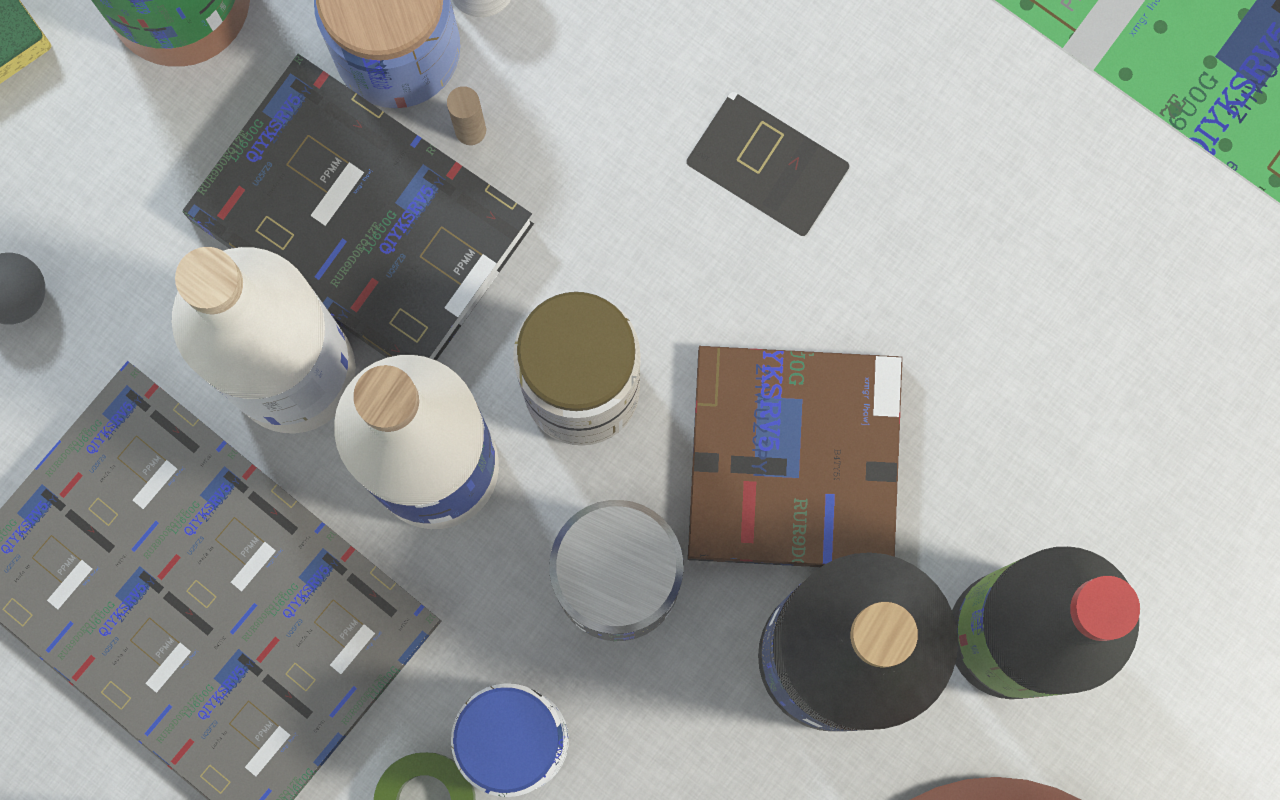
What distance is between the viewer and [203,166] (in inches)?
59.01

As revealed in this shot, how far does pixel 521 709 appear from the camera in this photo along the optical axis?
4.337 ft

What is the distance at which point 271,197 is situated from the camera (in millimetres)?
1466

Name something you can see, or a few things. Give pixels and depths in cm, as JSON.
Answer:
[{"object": "bottle", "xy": [417, 441], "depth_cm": 124.0}]

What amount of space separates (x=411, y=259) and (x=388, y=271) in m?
0.01

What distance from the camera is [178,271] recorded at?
1.18 metres

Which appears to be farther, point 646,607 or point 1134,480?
point 1134,480

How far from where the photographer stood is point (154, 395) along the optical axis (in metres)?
1.46

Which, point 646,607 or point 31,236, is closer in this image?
point 646,607

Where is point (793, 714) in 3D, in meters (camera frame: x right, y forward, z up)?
(0.087, 1.395, -0.178)

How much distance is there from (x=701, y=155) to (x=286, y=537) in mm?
339

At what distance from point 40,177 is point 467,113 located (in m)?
0.27

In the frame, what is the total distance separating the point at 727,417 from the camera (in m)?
1.46

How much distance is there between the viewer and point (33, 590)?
144.6 cm

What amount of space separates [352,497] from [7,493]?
206 mm

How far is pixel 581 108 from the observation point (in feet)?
4.94

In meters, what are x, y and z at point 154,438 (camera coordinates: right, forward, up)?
(-0.287, 1.458, -0.023)
